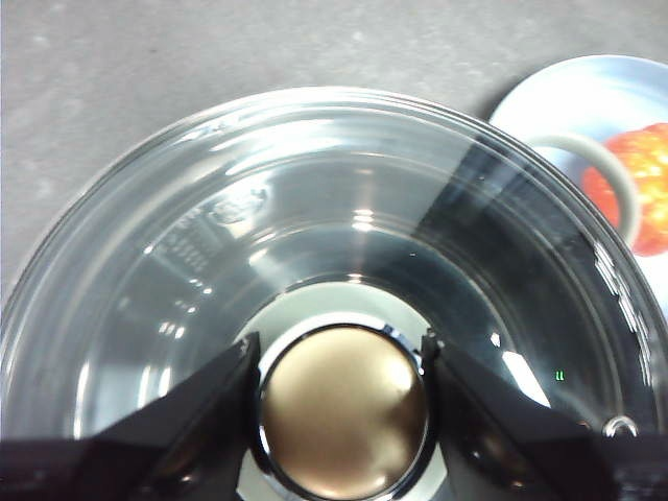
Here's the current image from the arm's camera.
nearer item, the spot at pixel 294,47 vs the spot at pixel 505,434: the spot at pixel 505,434
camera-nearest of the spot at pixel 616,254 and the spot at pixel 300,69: the spot at pixel 616,254
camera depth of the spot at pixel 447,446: 11.0 centimeters
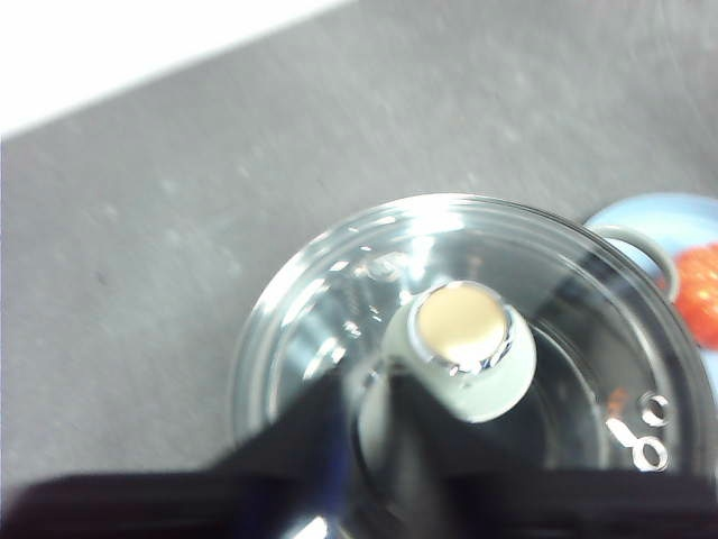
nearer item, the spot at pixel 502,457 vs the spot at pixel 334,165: the spot at pixel 502,457
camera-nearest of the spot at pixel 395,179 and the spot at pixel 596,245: the spot at pixel 596,245
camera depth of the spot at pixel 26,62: 58.4 centimeters
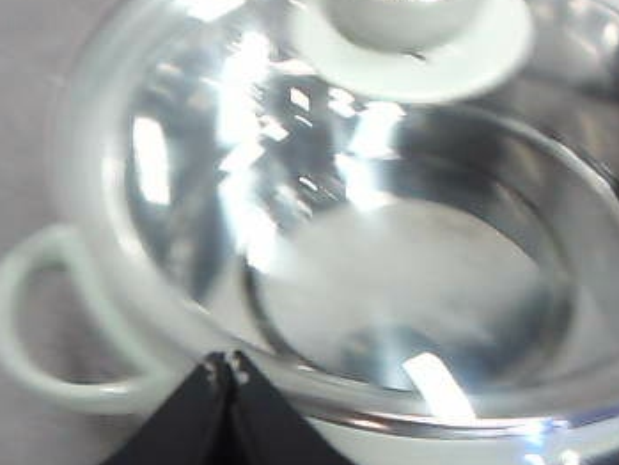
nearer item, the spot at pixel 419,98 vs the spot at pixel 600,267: the spot at pixel 419,98
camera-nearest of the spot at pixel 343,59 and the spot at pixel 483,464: the spot at pixel 483,464
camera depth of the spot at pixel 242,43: 34.1 centimeters
